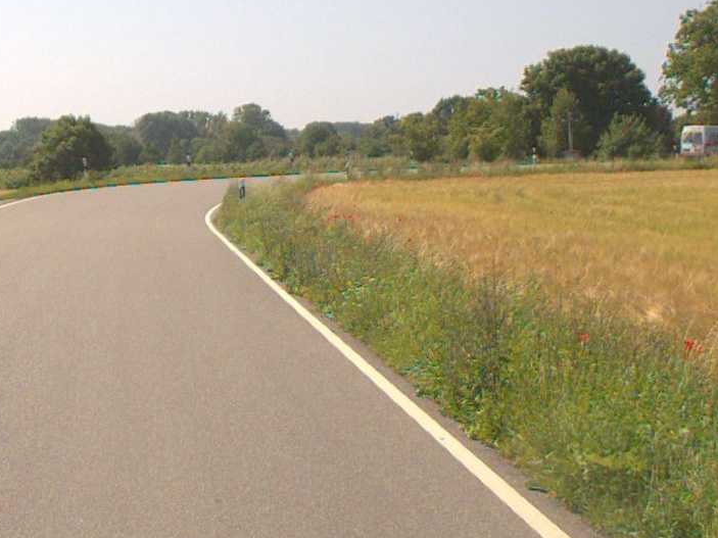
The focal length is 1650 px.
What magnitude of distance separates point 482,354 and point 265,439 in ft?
5.53

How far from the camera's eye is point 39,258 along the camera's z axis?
23612 millimetres

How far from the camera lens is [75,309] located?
1627 centimetres

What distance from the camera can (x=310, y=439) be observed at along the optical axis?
9.16 metres

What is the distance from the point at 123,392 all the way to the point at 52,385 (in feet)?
1.71

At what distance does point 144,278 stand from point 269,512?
1325cm

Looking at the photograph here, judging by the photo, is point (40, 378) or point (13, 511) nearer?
point (13, 511)

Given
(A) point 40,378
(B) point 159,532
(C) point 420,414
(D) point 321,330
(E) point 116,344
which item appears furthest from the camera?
(D) point 321,330

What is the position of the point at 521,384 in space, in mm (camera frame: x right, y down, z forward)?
(933, 636, 9853)

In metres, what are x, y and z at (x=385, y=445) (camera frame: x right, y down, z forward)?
(0.14, 0.91, 9.08)

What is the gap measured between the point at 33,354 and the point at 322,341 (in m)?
2.69

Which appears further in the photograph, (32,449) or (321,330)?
(321,330)

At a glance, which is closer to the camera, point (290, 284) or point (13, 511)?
point (13, 511)

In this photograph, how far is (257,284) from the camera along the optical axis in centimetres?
2024

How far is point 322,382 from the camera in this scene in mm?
11495

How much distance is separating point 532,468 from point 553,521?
840mm

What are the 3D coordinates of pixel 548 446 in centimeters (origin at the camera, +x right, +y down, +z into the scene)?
(95, 85, 860)

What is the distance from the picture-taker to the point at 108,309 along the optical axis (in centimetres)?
1631

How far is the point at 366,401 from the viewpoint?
10673mm

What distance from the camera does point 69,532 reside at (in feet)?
22.2

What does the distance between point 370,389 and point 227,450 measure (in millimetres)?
2554

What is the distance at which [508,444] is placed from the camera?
9246mm

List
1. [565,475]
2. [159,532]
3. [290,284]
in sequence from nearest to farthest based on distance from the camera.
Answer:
[159,532] → [565,475] → [290,284]
